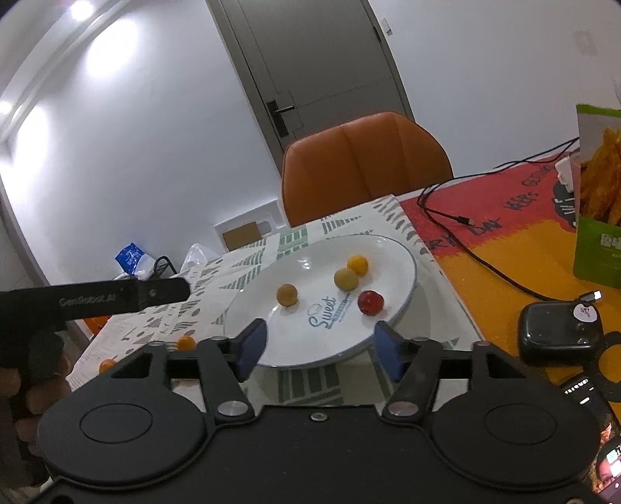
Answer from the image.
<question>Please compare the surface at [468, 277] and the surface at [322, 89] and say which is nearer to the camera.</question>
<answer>the surface at [468, 277]</answer>
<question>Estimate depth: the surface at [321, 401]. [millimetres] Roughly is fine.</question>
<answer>211 mm</answer>
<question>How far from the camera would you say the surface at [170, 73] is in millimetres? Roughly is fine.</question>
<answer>1361 mm</answer>
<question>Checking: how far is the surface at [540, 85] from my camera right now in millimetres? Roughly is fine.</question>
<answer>478 mm</answer>
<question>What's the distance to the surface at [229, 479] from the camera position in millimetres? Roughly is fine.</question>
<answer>36 mm</answer>
